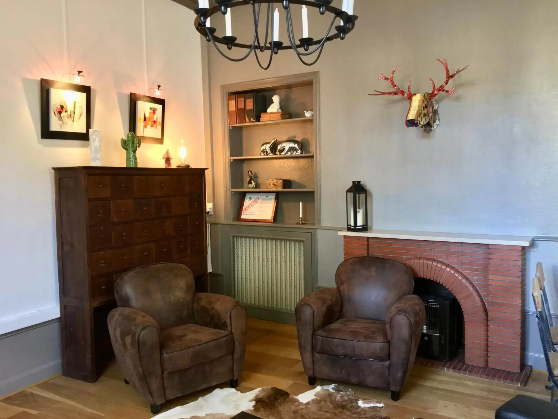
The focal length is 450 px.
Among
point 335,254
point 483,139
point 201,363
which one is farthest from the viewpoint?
point 335,254

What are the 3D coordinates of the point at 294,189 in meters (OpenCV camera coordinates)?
(0.16, -0.21, 4.55)

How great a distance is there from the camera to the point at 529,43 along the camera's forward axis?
335 cm

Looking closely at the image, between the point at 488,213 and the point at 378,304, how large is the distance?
115 centimetres

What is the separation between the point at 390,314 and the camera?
305 cm

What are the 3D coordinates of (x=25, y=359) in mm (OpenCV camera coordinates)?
(-1887, 1117, 3328)

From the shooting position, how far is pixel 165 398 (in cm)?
290

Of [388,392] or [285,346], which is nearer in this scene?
[388,392]

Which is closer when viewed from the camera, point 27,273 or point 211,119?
point 27,273

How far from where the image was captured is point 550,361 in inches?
95.4

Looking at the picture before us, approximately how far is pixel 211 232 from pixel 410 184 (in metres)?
2.28

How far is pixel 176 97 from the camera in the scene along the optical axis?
4.66 m

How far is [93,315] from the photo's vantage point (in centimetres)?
352

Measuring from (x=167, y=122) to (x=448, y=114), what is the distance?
2684 millimetres

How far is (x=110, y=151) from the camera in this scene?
394 centimetres

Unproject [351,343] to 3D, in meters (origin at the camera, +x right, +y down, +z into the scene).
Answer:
(0.49, 0.91, 3.02)

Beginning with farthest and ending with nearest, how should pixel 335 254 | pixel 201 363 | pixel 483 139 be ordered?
pixel 335 254 > pixel 483 139 > pixel 201 363

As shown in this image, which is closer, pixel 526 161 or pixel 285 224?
pixel 526 161

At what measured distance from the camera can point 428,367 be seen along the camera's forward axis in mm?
3527

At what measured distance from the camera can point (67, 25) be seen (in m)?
3.56

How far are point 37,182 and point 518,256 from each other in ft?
11.9

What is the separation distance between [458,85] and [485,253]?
1.36 meters

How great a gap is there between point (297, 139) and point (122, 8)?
6.75 feet
